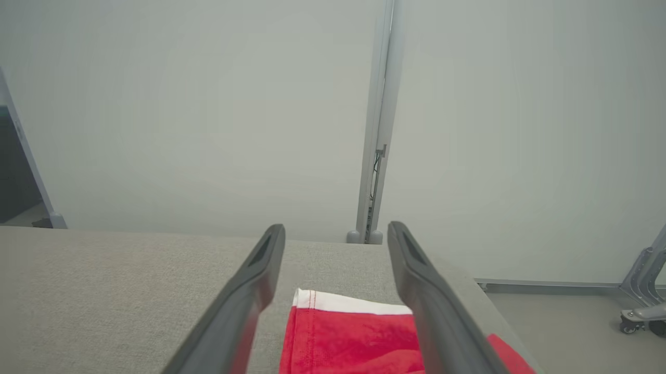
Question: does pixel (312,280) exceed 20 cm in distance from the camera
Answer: yes

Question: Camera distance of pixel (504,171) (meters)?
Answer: 0.648 m

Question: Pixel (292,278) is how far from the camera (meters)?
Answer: 0.370 m

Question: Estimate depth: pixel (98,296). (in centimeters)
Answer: 32.2 cm

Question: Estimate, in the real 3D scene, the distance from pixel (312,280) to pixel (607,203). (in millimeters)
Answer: 859 mm

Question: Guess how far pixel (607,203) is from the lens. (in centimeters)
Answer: 67.3 cm

